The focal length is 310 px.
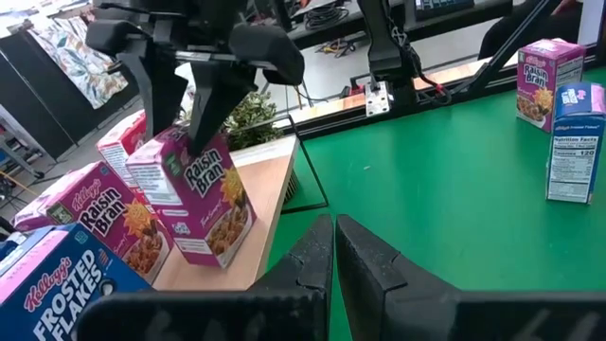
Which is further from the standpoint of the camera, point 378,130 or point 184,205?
point 378,130

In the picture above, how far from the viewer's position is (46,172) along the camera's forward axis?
12.272 ft

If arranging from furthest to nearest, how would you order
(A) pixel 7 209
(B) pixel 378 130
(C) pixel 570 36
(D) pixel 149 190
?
1. (A) pixel 7 209
2. (C) pixel 570 36
3. (B) pixel 378 130
4. (D) pixel 149 190

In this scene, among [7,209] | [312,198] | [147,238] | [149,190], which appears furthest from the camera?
[7,209]

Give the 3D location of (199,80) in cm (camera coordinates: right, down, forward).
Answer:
(-8.2, -7.1, 23.6)

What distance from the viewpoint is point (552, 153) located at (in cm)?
34.6

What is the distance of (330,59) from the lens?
3.458 m

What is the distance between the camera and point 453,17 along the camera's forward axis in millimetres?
884

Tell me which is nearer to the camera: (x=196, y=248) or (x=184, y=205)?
(x=184, y=205)

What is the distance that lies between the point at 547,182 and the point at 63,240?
485mm

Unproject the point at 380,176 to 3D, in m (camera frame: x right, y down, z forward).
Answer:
(0.130, 0.006, 0.537)

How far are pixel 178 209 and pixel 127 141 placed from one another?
14.5cm

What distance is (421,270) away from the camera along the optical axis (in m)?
0.066

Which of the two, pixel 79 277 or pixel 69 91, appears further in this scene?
pixel 69 91

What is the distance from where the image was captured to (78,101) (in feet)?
14.022

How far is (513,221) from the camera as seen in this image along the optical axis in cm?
38.2

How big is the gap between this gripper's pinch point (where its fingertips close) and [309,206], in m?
0.433

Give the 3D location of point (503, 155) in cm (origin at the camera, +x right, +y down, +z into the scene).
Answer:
(30.6, -2.7, 47.2)

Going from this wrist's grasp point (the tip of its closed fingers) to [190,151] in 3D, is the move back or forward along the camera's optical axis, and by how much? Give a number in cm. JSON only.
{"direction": "forward", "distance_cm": 13.7}

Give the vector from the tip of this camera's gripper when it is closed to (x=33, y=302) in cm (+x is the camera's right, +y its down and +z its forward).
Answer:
(-15.9, 5.2, 5.7)

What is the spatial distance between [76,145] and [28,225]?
15.932 feet

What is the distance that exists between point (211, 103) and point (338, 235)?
188 mm

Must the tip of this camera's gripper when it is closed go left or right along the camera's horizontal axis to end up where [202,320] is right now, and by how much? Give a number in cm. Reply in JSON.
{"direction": "left", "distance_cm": 2.2}

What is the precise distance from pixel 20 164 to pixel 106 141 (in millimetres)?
4407

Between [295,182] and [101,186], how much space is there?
1.178 feet

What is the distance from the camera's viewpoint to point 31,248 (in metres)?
0.180

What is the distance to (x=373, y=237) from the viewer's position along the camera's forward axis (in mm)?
85
